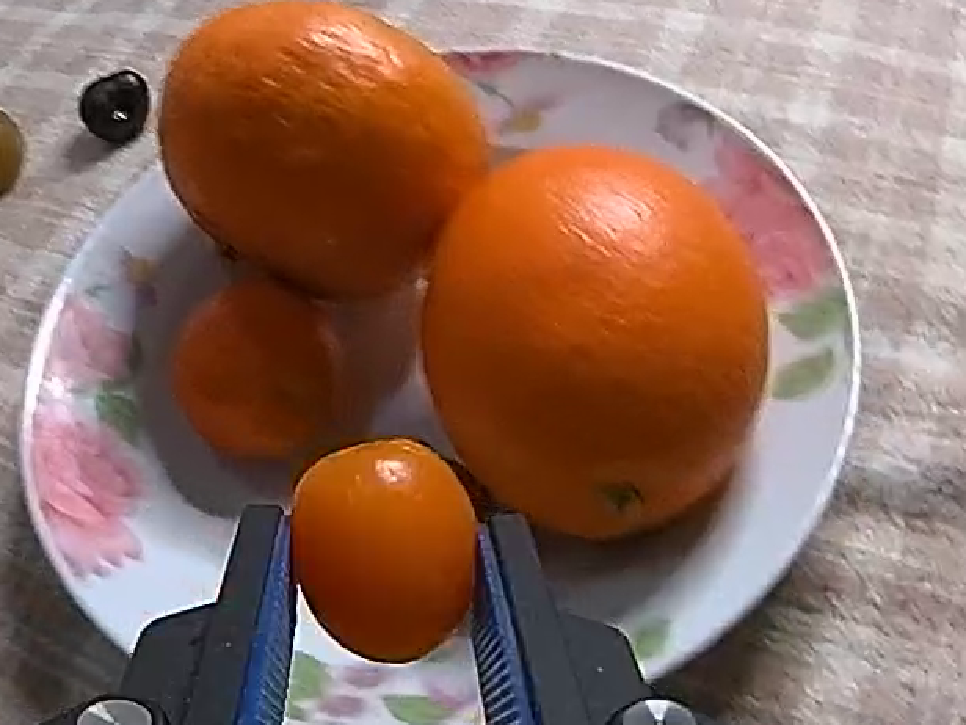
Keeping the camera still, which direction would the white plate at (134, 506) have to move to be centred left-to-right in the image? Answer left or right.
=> right
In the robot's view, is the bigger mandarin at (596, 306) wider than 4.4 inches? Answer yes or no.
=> no
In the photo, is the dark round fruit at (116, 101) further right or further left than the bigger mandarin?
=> left
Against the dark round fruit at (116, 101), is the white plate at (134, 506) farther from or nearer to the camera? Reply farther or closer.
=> closer
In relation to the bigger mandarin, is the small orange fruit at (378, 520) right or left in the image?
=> left
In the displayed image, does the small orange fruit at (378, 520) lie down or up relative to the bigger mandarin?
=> down
